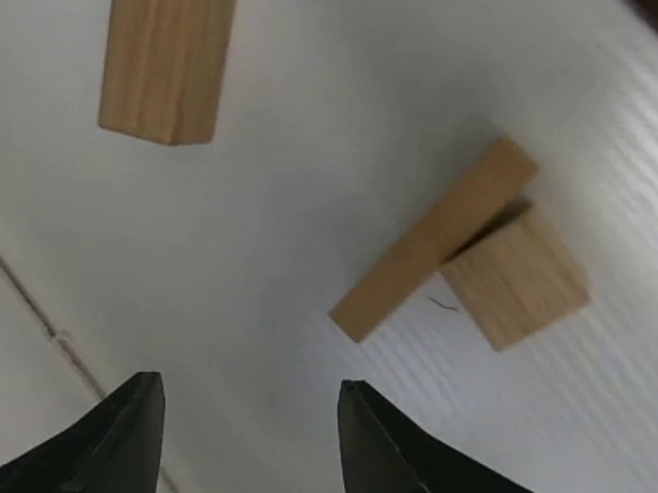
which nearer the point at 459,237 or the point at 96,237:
The point at 459,237.
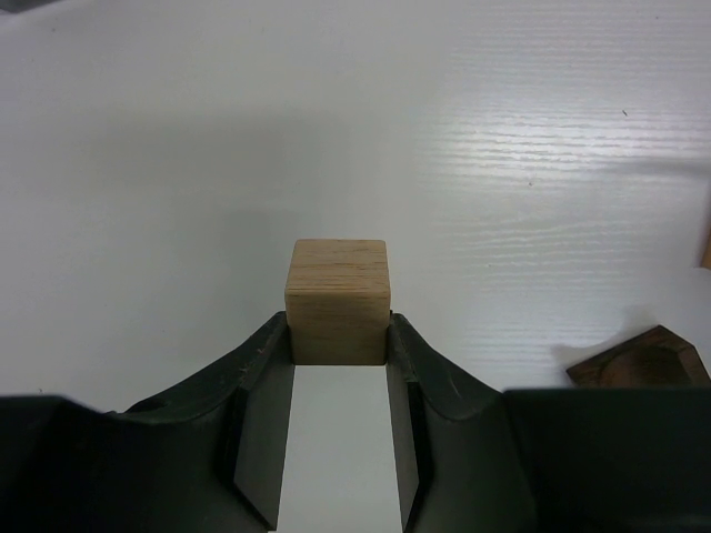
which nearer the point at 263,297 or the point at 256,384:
The point at 256,384.
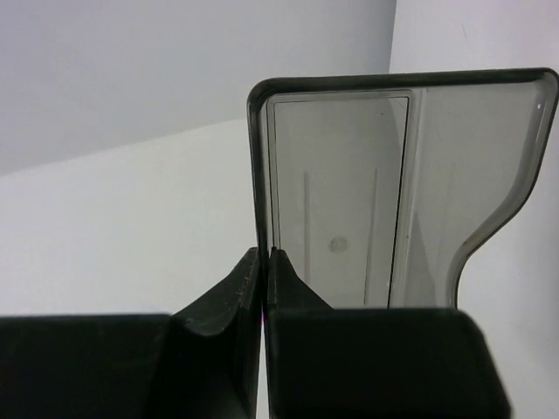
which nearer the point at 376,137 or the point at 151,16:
The point at 376,137.
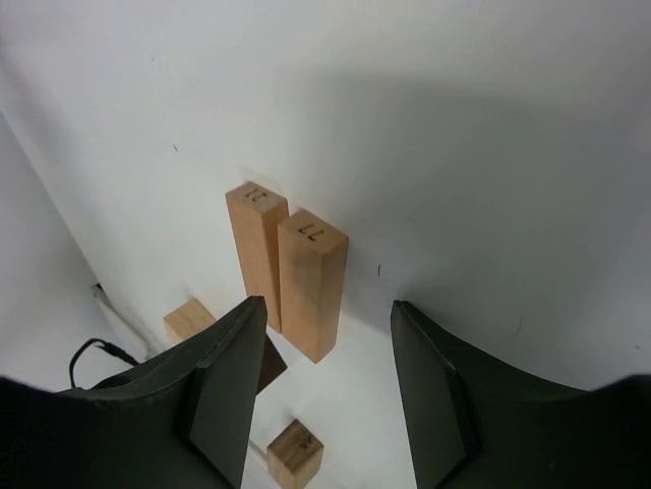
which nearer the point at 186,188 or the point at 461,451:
The point at 461,451.
